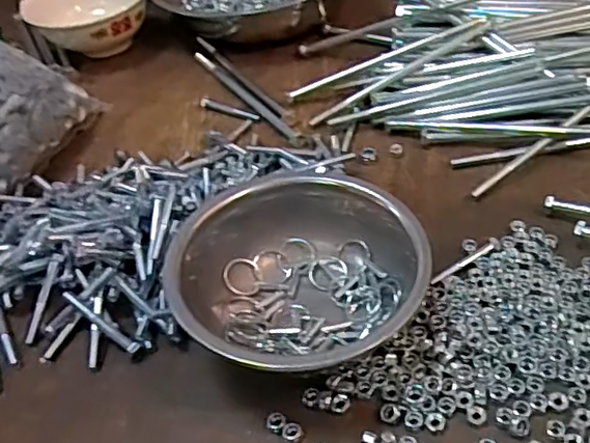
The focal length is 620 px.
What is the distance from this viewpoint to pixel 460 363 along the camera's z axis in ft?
1.363

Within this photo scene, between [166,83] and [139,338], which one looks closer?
[139,338]

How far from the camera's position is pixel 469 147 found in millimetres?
606

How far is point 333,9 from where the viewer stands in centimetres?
87.5

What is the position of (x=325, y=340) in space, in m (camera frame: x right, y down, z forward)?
(0.023, 0.086, 0.443)

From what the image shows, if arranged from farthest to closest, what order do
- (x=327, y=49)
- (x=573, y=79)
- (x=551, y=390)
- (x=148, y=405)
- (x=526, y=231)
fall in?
(x=327, y=49) > (x=573, y=79) > (x=526, y=231) > (x=148, y=405) > (x=551, y=390)

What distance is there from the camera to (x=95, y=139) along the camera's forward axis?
719 mm

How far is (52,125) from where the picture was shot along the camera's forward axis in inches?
26.44

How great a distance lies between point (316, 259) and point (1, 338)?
0.245m

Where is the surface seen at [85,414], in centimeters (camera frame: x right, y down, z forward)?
(-14.3, 13.6, 45.8)

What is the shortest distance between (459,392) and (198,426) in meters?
0.179

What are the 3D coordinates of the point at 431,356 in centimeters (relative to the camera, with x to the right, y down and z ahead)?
(9.8, 9.6, 42.4)

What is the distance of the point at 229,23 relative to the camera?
801 millimetres

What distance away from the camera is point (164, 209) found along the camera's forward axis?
523 millimetres

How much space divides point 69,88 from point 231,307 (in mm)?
364

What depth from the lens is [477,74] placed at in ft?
2.111

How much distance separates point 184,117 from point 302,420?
16.37 inches

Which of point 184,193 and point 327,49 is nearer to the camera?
point 184,193

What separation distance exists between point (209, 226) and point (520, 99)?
34.9 centimetres

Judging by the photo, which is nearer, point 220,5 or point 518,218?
point 518,218

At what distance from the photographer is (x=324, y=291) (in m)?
0.487

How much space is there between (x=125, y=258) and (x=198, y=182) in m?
0.091

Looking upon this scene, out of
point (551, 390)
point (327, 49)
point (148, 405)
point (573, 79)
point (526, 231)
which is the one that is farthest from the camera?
point (327, 49)
